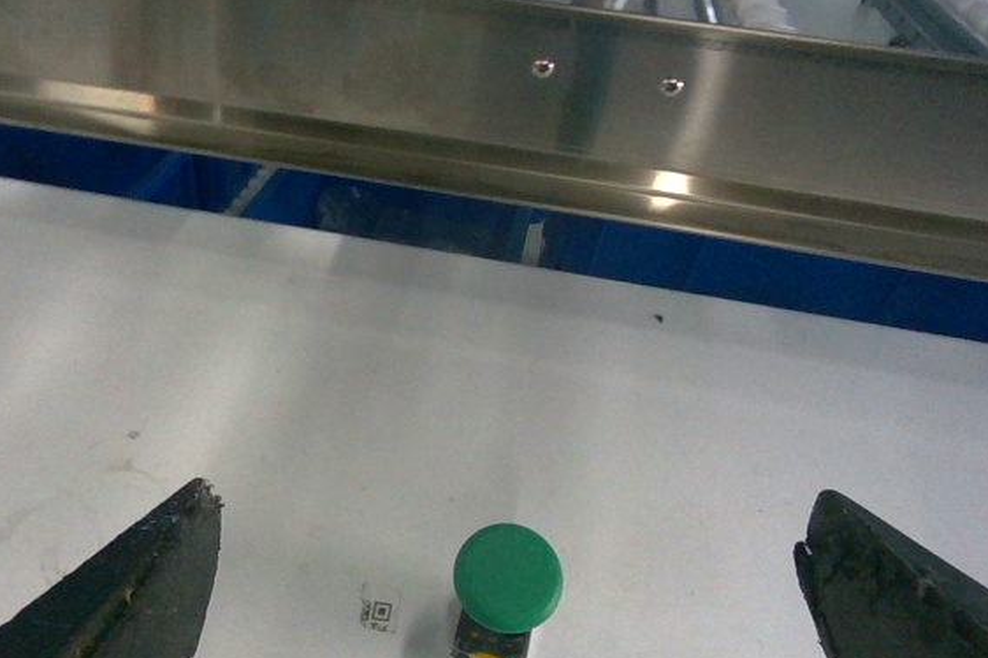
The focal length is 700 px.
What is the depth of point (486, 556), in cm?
24.6
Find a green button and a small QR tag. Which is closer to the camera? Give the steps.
Green button: at (508, 569), depth ≈ 24.4 cm
Small QR tag: at (380, 599), depth ≈ 30.9 cm
Depths: 24.4 < 30.9
Answer: green button
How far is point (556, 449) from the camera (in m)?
0.362
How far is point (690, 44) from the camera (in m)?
0.292
